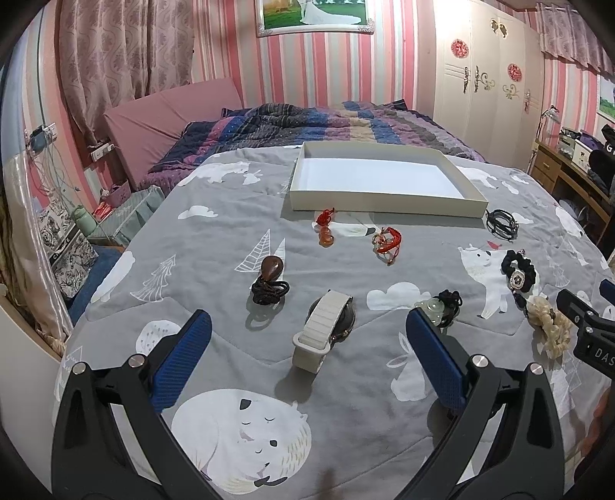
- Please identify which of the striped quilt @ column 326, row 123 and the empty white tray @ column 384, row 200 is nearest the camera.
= empty white tray
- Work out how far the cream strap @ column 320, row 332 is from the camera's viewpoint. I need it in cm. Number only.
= 16.7
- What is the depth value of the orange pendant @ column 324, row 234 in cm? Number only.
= 30.6
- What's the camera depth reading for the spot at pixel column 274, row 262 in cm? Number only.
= 26.1
